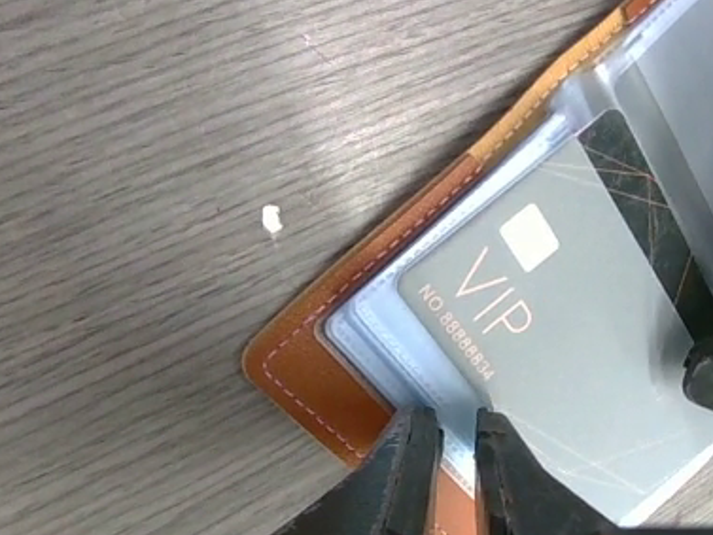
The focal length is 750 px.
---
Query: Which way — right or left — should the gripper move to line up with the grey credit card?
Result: right
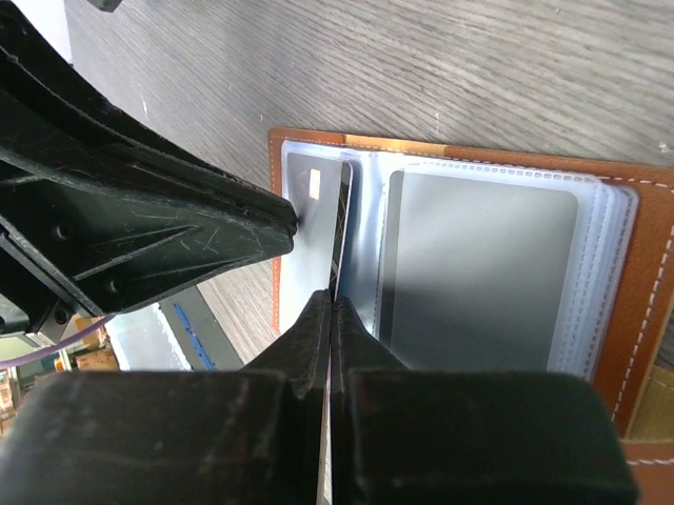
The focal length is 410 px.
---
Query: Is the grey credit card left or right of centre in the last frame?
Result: right
